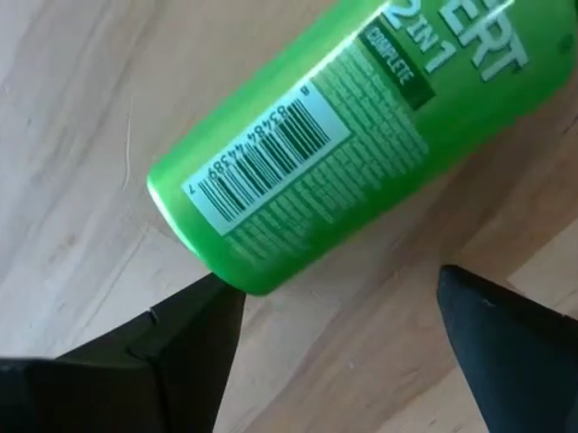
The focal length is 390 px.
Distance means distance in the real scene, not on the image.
> The spot at 139,302 is how far from the spot at 80,270?
18 mm
> Quick one: depth of the spot at 560,300?
105 mm
> What depth would a depth sensor at the camera report for the spot at 148,143?
95 mm
> I need to know: is the spot at 139,302 nearer the camera than the spot at 312,46 is? Write 1 for yes and 0 for no.
0
> Is the spot at 383,231 less than 140 mm away from where the picture was taken? Write 1 for yes and 0 for no.
1
